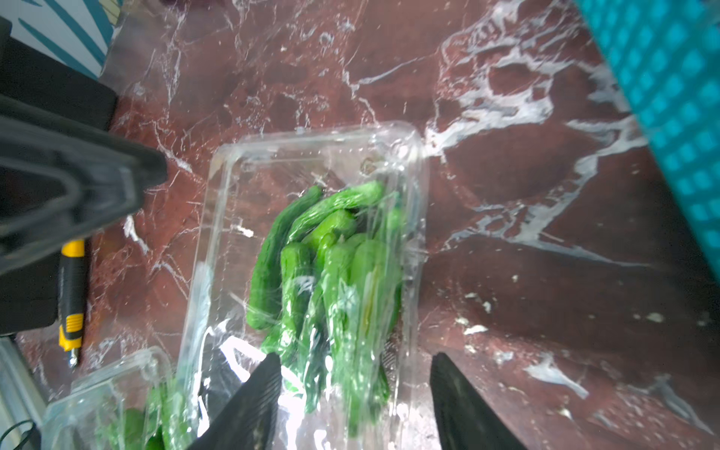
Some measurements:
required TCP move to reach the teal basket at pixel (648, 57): Right by 4.7 inches, up by 3.8 inches, forward by 2.3 inches.
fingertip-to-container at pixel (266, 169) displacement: Left by 3.2 inches, up by 0.9 inches, forward by 6.4 inches.
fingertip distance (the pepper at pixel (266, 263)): 3.7 inches.
